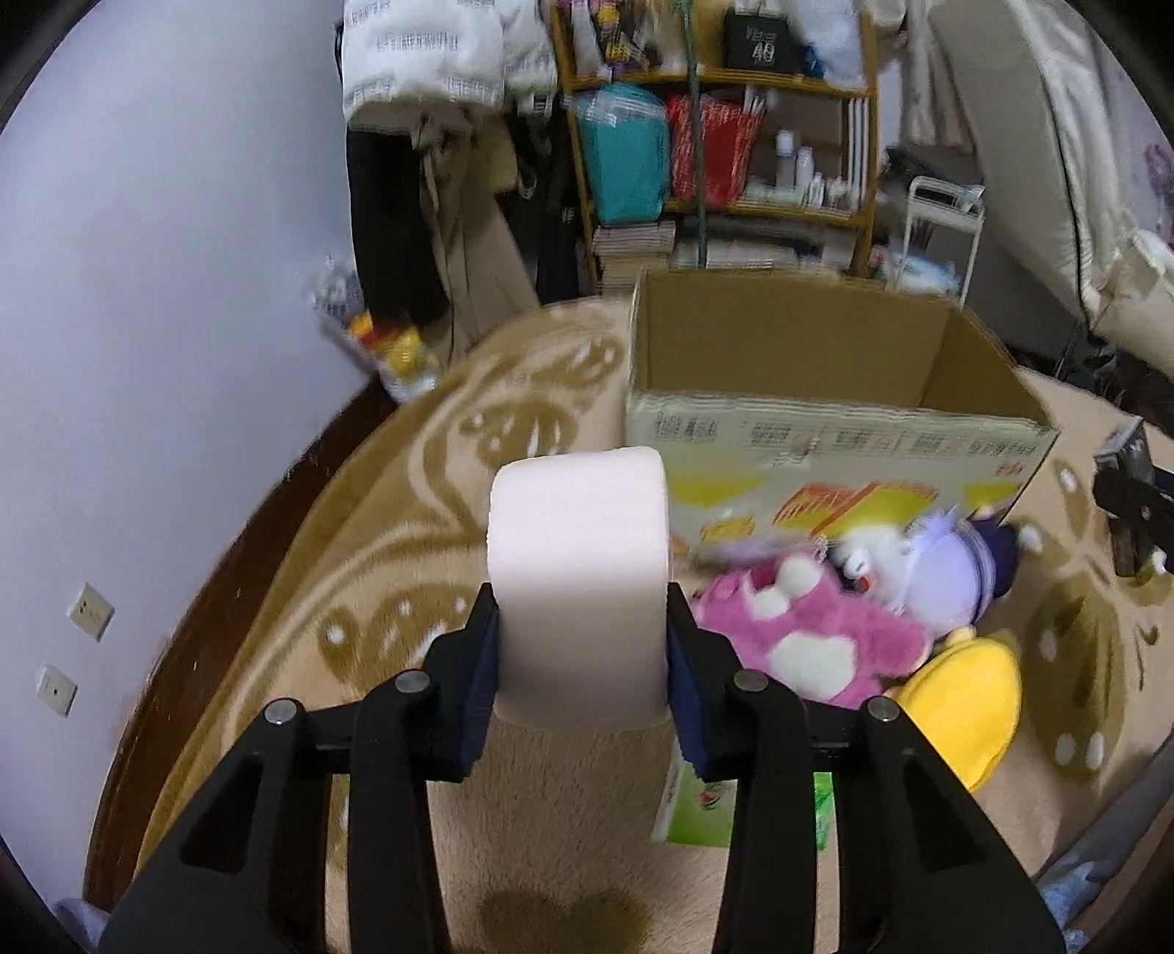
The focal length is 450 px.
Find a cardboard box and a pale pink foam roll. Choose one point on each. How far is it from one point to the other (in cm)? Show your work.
Cardboard box: at (894, 398), depth ≈ 29.9 cm
Pale pink foam roll: at (577, 525), depth ≈ 10.8 cm
Difference across the image ≈ 26.6 cm
Depth difference = 29.9 - 10.8 = 19.1 cm
Total distance = √(difference across the image² + depth difference²) = √(26.6² + 19.1²) = 32.7 cm
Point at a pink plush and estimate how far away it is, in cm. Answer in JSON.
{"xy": [829, 643], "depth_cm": 16.8}
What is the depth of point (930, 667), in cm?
14.7
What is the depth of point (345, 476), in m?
0.435
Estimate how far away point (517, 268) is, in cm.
98.0
